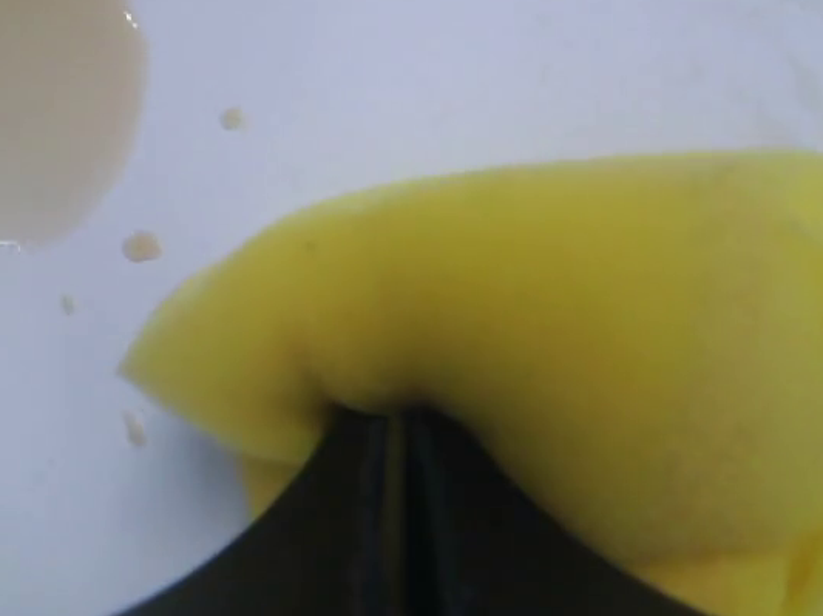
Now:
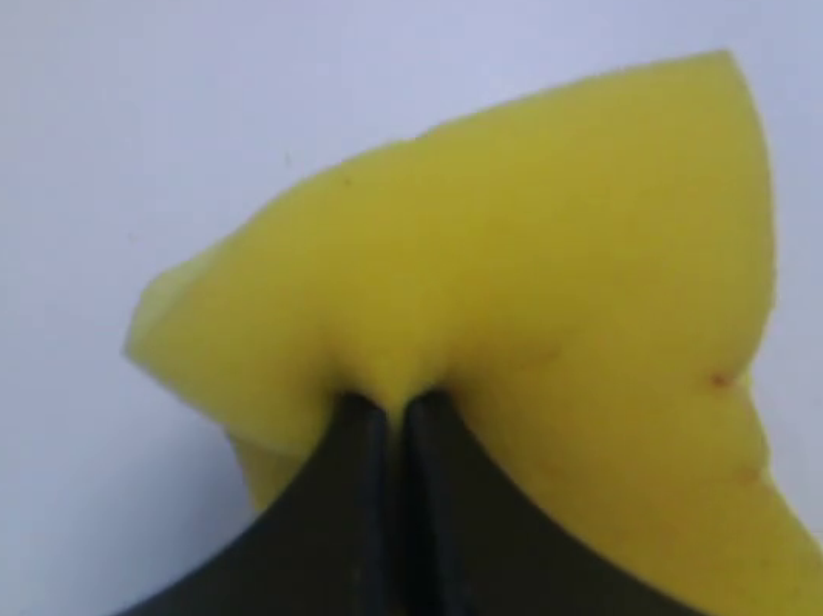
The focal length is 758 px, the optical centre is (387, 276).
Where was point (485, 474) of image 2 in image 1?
on the gripper
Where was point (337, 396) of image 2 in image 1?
moved
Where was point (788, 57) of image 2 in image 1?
out of view
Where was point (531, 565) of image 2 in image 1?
on the gripper
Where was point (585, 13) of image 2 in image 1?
out of view
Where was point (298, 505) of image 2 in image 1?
on the gripper
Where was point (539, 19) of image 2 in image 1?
out of view
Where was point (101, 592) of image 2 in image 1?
out of view
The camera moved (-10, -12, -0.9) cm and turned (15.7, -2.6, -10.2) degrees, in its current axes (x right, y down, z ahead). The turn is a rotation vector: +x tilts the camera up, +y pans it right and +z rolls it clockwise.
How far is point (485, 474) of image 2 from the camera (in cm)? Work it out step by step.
In image 1: it moves with the camera, so can't triangulate
Depth ≈ 9.5 cm
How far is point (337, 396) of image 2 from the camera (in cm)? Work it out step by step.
In image 1: it moved, so can't triangulate
Depth ≈ 12.8 cm
